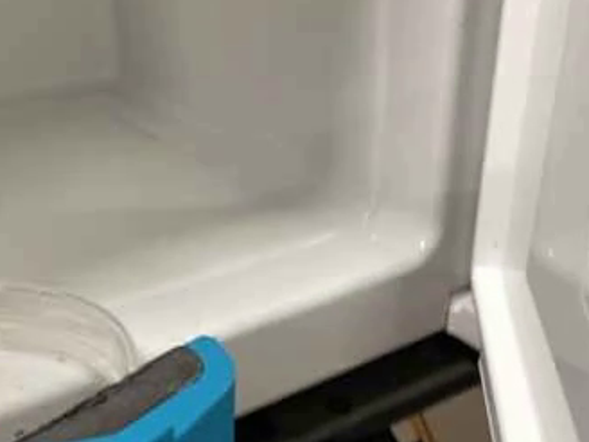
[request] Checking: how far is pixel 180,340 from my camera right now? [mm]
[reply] Estimated at 229 mm.
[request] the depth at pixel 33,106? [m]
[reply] That's 0.424 m.
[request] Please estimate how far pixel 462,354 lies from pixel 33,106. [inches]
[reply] About 10.4 in.
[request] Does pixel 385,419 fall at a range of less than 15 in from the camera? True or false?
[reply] True
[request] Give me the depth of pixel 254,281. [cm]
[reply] Roughly 25.9 cm from the viewpoint.
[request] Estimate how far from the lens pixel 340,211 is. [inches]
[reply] Approximately 11.6 in.
